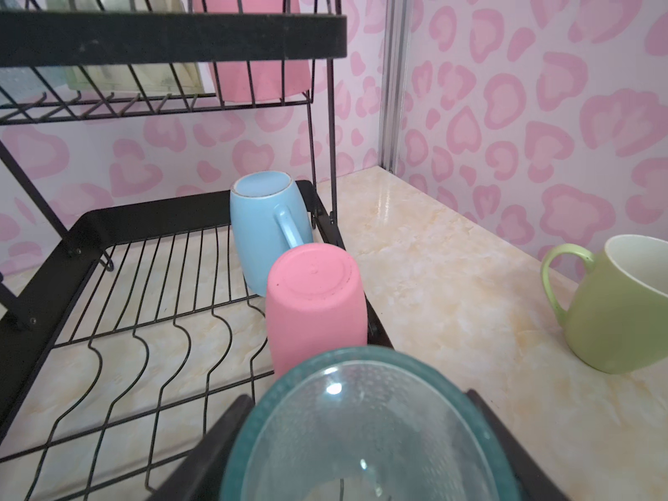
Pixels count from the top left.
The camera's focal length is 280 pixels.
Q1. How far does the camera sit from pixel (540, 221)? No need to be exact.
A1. 42 centimeters.

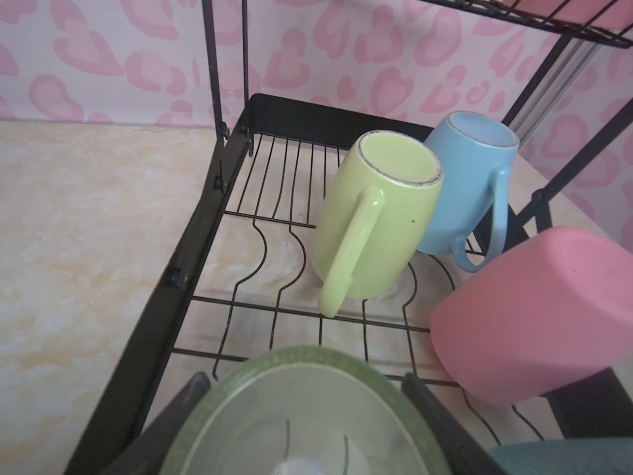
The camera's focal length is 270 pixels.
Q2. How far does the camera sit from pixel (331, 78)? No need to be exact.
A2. 41 centimeters.

